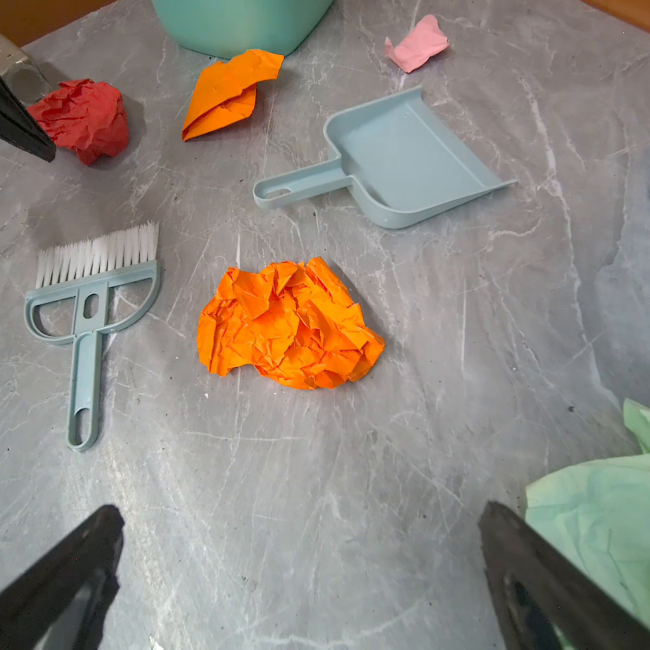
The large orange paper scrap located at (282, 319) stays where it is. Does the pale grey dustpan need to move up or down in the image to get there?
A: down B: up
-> A: down
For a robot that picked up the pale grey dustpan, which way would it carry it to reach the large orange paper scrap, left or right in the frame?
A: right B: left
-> B: left
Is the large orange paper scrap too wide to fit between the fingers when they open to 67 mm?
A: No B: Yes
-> B: Yes
